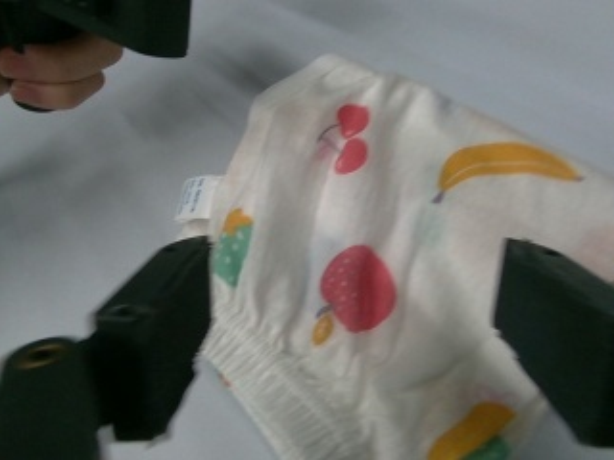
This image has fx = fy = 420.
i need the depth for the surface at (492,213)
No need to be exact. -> Approximately 14 centimetres.
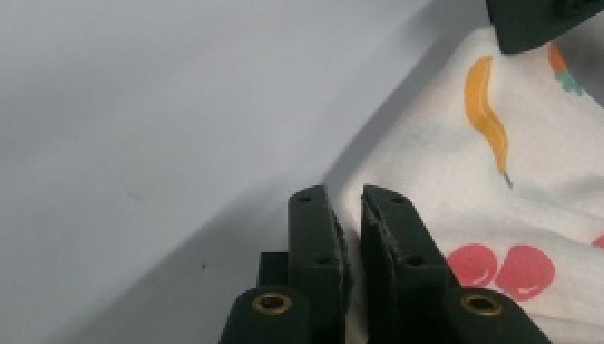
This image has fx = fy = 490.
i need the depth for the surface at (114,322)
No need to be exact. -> Approximately 9 centimetres.
